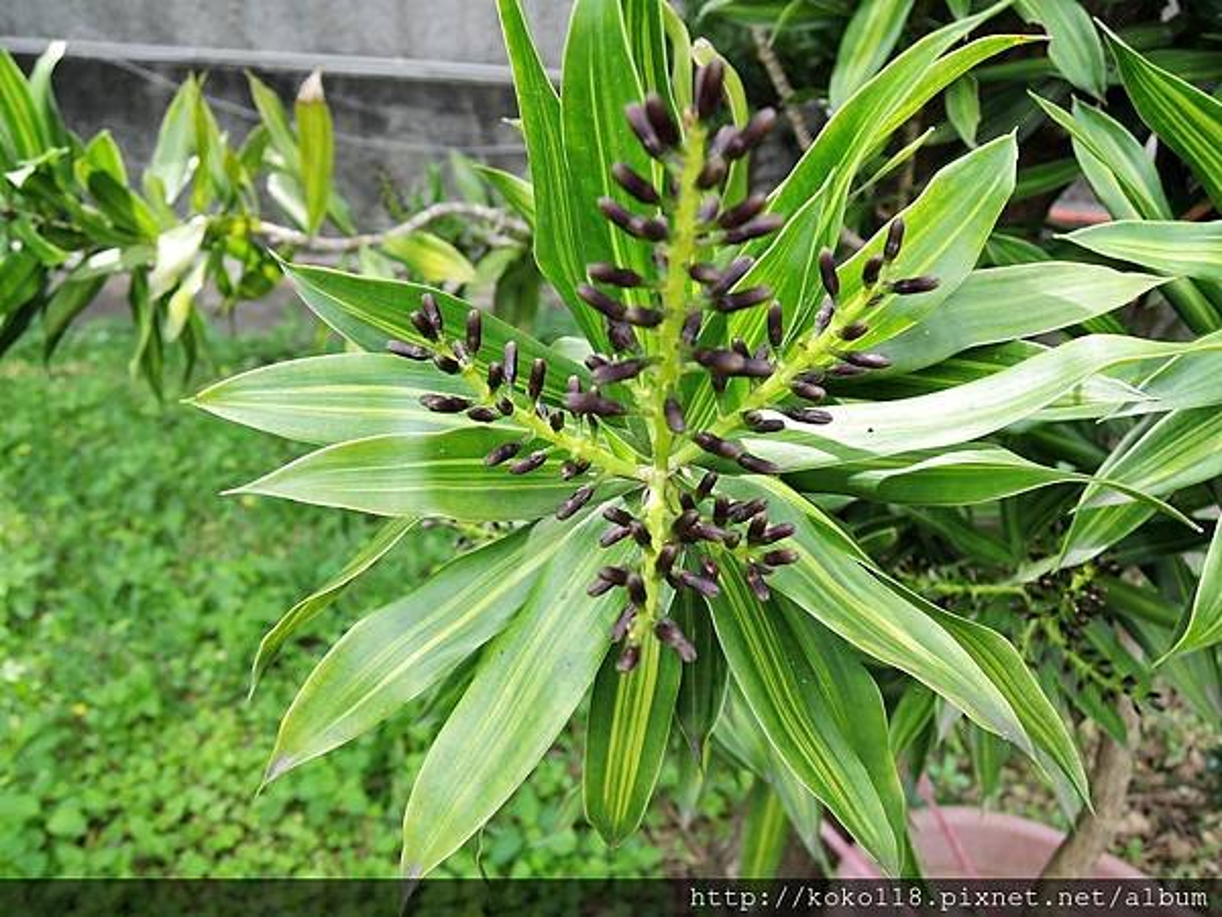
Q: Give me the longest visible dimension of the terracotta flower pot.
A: 27.1 centimeters.
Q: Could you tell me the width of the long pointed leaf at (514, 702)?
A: 4.6 centimeters.
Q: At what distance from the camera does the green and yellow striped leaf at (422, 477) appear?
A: 69.5 centimeters.
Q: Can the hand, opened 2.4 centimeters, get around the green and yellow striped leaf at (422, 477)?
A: No.
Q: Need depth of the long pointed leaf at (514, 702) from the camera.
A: 68.6 centimeters.
